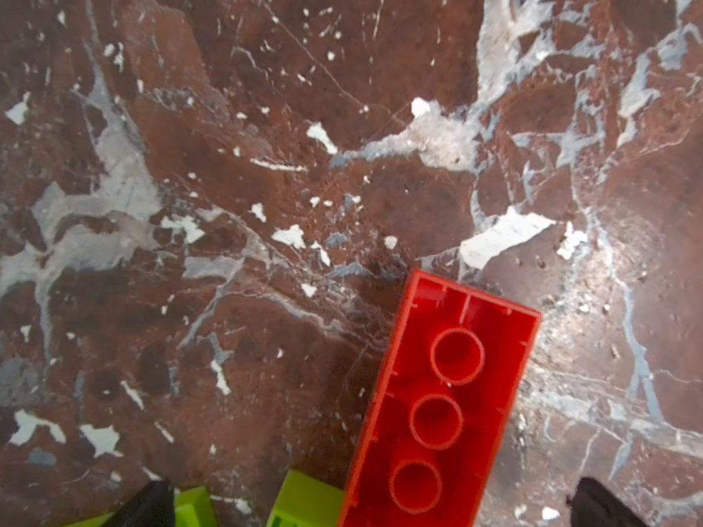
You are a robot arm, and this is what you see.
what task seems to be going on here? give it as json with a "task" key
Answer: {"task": "handling toy building bricks"}
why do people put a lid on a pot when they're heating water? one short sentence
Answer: a lid keeps the heat in so the water boils faster.
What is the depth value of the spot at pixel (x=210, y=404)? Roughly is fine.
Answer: ~13 centimetres
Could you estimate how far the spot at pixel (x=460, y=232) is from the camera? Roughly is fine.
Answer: ~12 centimetres
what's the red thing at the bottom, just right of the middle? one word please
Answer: brick
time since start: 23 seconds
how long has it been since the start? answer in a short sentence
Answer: it's been 23 seconds since the start.
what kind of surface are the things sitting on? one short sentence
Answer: they're on a reddish-brown, marble-like surface with white and grey veins.
